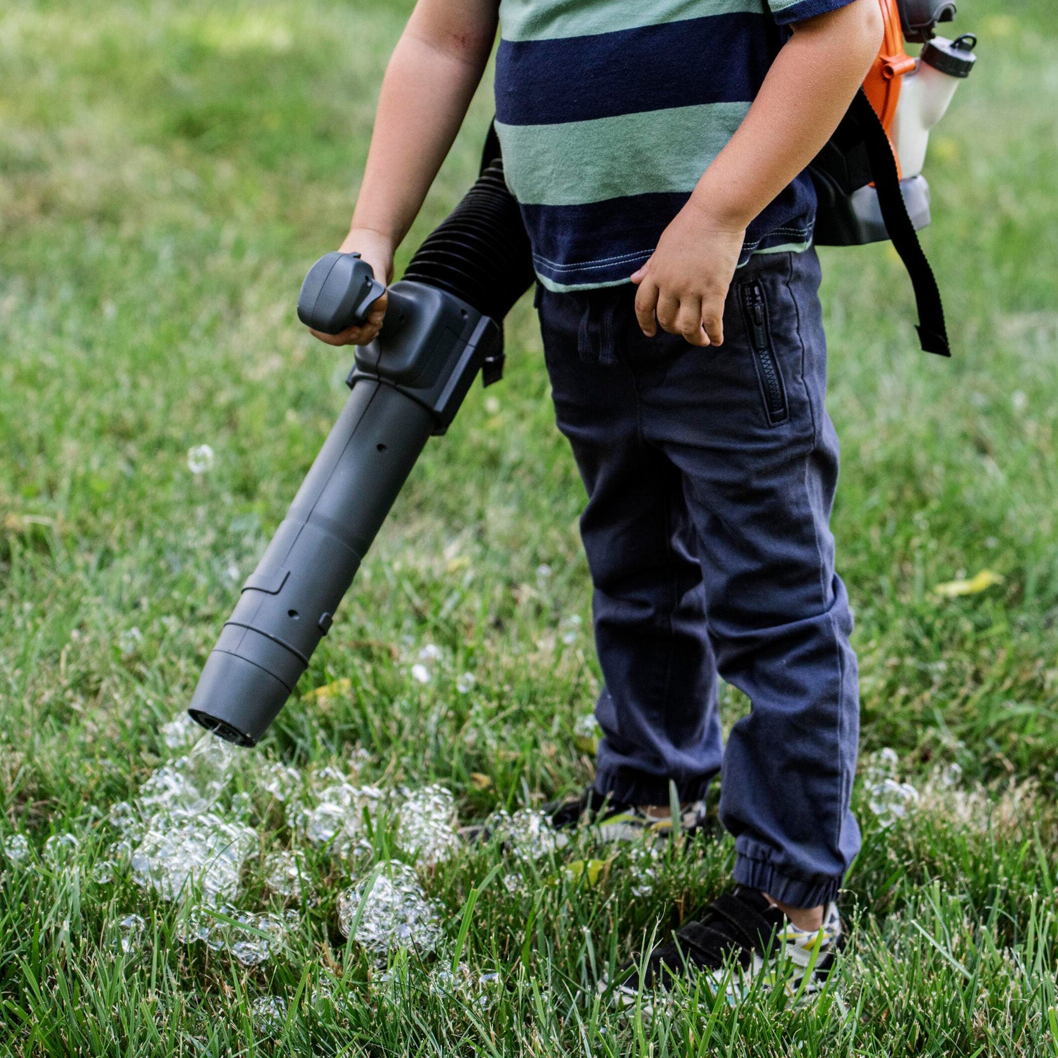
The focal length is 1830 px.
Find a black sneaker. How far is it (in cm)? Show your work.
Position in the image: (737, 953)
Opposite edges: (600, 985), (841, 937)
Span in the image = sqrt((841 - 600)^2 + (985 - 937)^2) = 246 px
Actual span: about 16.7 cm
Depth = focal length * actual span / span in the image = 1830 * 16.7 / 246 = 124.2 cm
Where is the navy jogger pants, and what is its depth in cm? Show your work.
Position in the image: (718, 563)
Opposite edges: (633, 288), (775, 896)
Span in the image = sqrt((775 - 633)^2 + (896 - 288)^2) = 624 px
Actual span: about 42.0 cm
Depth = focal length * actual span / span in the image = 1830 * 42.0 / 624 = 123.2 cm
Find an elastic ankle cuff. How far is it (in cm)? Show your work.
Position in the image: (647, 788)
Opposite edges: (595, 784), (706, 793)
Span in the image = sqrt((706 - 595)^2 + (793 - 784)^2) = 111 px
Actual span: about 8.5 cm
Depth = focal length * actual span / span in the image = 1830 * 8.5 / 111 = 140.1 cm
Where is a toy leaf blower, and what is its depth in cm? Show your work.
Position in the image: (367, 442)
Opposite edges: (219, 734), (494, 142)
Span in the image = sqrt((494 - 219)^2 + (734 - 142)^2) = 653 px
Actual span: about 42.5 cm
Depth = focal length * actual span / span in the image = 1830 * 42.5 / 653 = 119.1 cm
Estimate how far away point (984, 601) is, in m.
1.692
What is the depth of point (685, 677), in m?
1.390
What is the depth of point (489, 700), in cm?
152.0
